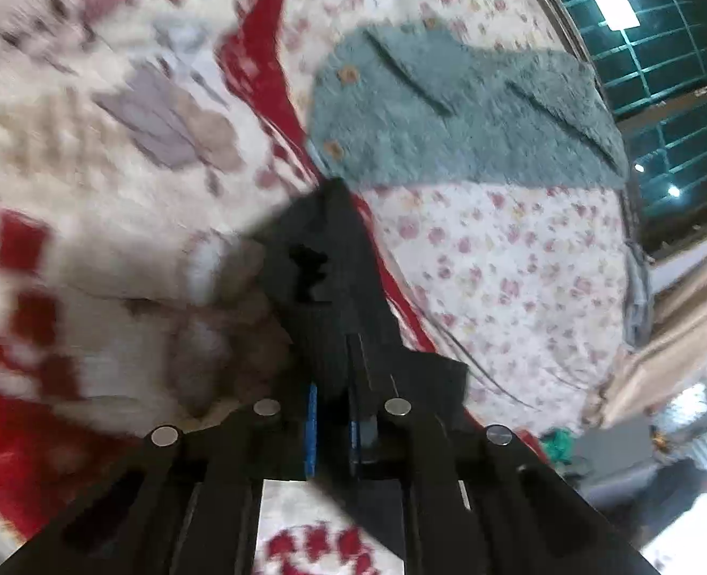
From the spot at (147,250), how far is the spot at (115,372) in m? Digits only.
Answer: 0.064
Which one is closer to the lens, the spot at (115,372) or the spot at (557,347), in this image?
Answer: spot at (115,372)
The spot at (285,143) vs the spot at (79,450): is the first one nearer the camera?
Answer: No.
depth of the spot at (498,412)
I need it in m. Digits only.
Answer: 0.693
depth from camera for the spot at (147,250)
I need it in m. Digits only.
Answer: 0.141
